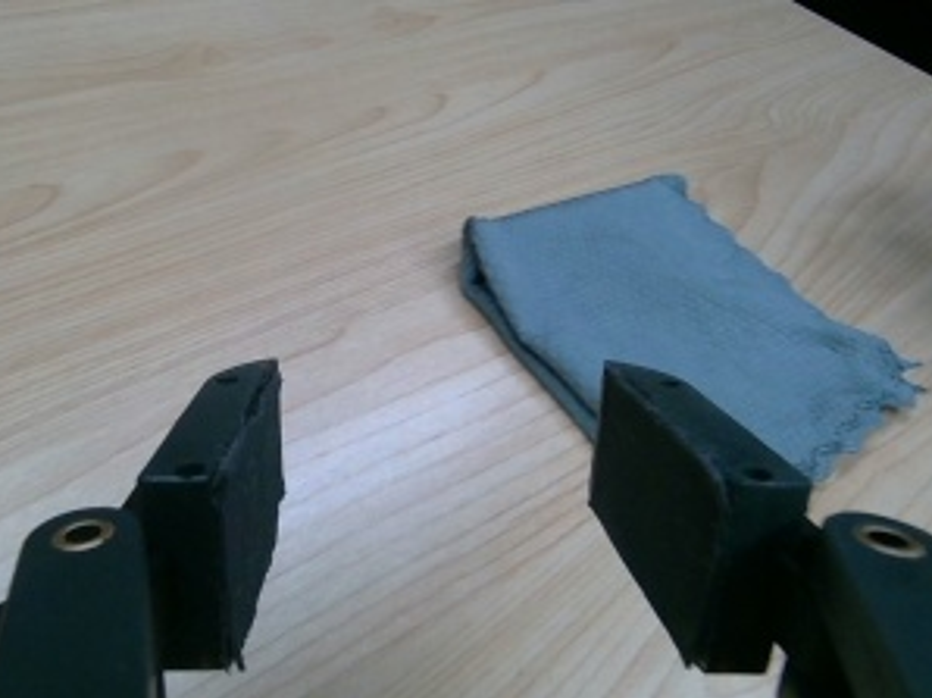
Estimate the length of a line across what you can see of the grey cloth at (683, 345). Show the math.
Real span ≈ 12.5 cm
Edges: (519, 214), (831, 464)
Span in pixels = √((831 - 519)² + (464 - 214)²) = 400 px
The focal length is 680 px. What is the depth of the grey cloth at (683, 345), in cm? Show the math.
Depth = focal length × real span / span in pixels = 680 × 12.5 / 400 = 21.2 cm
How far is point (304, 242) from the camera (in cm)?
22.2
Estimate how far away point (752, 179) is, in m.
0.303
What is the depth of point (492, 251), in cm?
21.4
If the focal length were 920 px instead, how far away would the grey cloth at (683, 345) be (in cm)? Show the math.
Depth = focal length × real span / span in pixels = 920 × 12.5 / 400 = 28.8 cm
